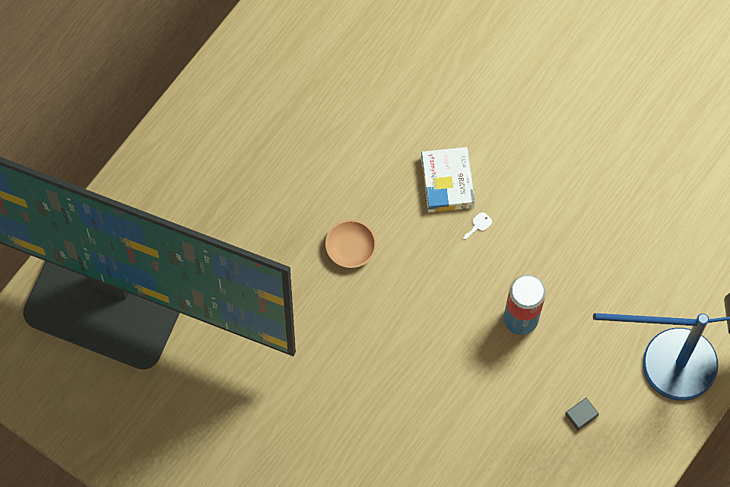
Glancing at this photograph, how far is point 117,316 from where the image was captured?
333.5 centimetres

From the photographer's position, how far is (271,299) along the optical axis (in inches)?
118.77

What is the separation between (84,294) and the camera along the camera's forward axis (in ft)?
10.979

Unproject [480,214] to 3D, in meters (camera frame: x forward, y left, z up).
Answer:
(3.404, -0.176, 0.045)

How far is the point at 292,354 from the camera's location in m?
3.228

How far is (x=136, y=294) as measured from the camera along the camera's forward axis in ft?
10.677

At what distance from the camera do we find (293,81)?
11.414 feet

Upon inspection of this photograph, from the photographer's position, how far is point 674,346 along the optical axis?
3.324 m

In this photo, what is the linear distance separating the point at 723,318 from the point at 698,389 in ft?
0.698

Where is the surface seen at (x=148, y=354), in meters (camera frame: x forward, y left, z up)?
(3.316, 0.323, -0.166)

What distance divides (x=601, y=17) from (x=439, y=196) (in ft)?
1.345

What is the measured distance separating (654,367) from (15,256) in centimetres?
132.1

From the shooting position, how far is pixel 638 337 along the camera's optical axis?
10.968ft

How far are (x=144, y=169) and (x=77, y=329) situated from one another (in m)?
0.277

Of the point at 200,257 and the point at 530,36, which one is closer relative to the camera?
the point at 200,257

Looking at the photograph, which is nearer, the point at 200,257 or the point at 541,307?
the point at 200,257
